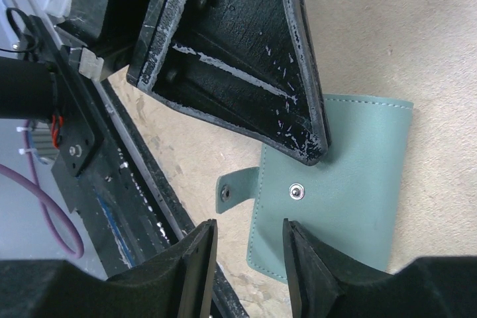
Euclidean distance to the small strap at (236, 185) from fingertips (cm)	3.5
